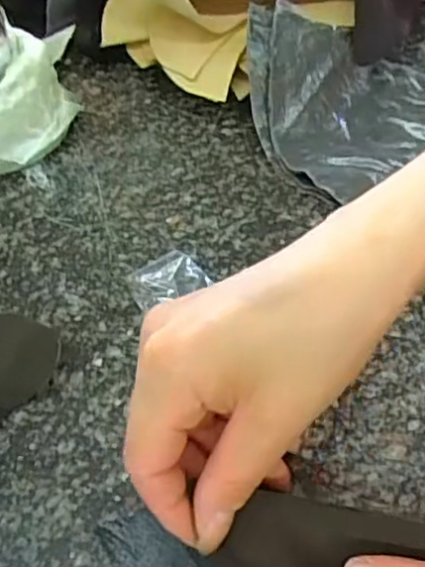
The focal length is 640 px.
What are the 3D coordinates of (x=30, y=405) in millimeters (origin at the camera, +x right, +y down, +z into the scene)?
(-83, 56, 285)

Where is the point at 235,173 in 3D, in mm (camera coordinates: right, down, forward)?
(13, -62, 371)

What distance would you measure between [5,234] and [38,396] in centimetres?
11.0

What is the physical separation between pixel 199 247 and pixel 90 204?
7.1 cm

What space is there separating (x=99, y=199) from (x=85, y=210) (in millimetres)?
11

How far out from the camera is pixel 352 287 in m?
0.217

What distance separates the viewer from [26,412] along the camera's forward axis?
28.4cm

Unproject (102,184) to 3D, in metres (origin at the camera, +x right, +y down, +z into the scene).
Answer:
(-0.064, -0.057, 0.373)

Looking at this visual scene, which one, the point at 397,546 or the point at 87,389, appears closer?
the point at 397,546

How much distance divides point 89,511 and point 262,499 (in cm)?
7.3

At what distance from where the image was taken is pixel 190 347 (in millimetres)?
204

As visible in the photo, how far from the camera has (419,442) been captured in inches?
10.41

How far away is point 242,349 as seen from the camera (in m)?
0.206

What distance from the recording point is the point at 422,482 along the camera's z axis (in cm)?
25.4

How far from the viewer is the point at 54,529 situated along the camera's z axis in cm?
25.0

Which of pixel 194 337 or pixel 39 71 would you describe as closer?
pixel 194 337

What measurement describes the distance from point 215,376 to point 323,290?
0.152 ft

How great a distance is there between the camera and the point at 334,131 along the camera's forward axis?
1.232 feet

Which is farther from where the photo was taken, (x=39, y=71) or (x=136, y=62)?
(x=136, y=62)

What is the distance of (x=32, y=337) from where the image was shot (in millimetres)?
287

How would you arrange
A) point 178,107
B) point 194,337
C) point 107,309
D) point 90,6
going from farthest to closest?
point 90,6, point 178,107, point 107,309, point 194,337

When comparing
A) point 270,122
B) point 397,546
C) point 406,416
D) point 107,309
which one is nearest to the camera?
point 397,546

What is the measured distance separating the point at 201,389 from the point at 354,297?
0.198 ft
